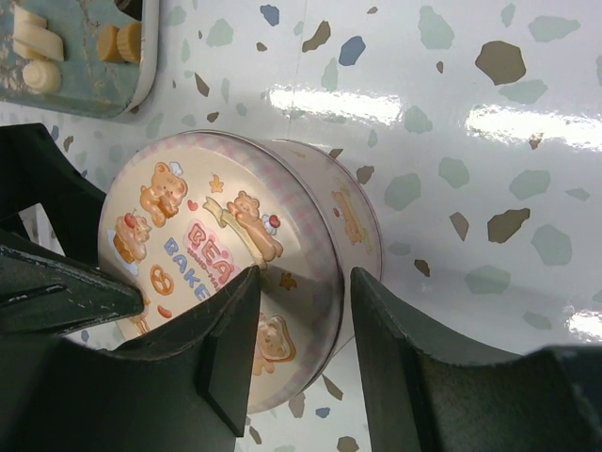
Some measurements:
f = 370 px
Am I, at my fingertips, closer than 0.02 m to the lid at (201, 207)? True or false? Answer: False.
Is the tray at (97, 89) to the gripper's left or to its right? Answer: Left.
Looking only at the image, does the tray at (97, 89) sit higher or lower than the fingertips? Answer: Higher.
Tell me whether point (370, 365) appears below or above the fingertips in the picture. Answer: Below.
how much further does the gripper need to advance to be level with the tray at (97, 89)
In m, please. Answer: 0.188 m.
